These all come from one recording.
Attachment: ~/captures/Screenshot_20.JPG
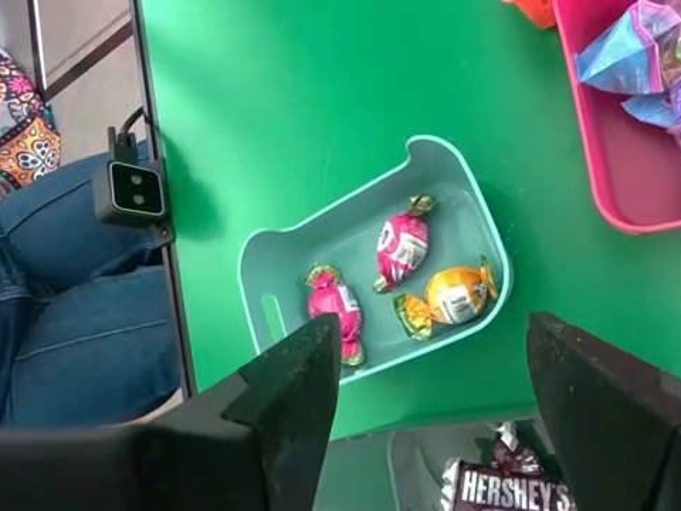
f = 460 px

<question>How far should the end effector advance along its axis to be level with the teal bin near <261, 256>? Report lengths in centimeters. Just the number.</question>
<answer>17.6</answer>
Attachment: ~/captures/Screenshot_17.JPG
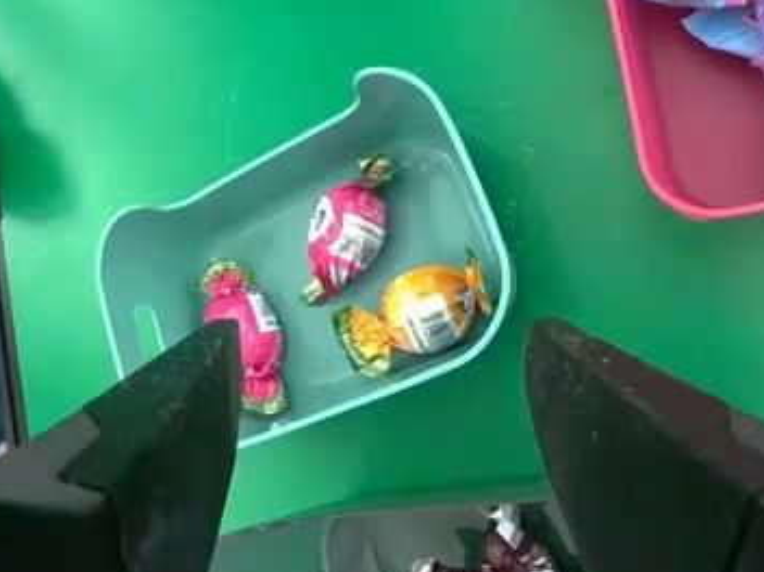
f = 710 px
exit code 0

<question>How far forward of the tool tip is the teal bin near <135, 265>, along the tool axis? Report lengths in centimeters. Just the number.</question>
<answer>17.5</answer>
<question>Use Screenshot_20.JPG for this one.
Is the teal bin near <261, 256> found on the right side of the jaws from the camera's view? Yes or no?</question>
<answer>no</answer>
